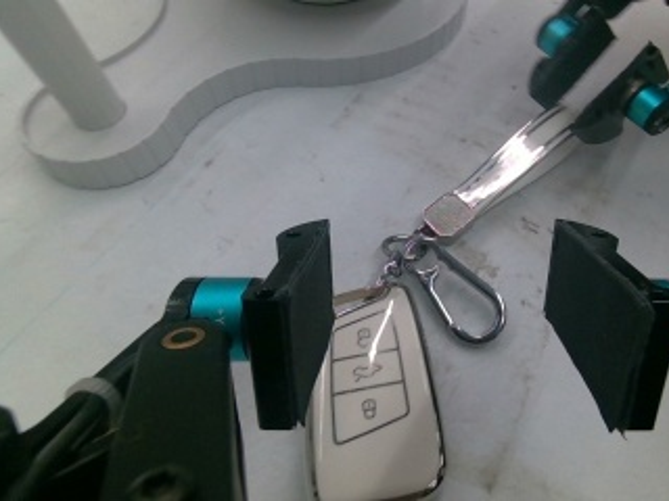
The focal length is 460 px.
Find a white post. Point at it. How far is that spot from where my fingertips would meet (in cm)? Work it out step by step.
Where the fingertips would meet: pixel (440, 280), depth ≈ 11.4 cm
White post: pixel (34, 24), depth ≈ 14.5 cm
Forward = object depth − fingertip depth = 14.5 − 11.4 = 3.1 cm
Right of the fingertips ≈ -12.8 cm
Down from the fingertips ≈ -8.1 cm
Straight-line distance = √(forward² + right² + down²) = √(3.1² + (-12.8)² + (-8.1)²) = 15.5 cm
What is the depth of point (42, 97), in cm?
18.7
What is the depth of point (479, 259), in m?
0.179
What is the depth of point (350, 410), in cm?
13.8
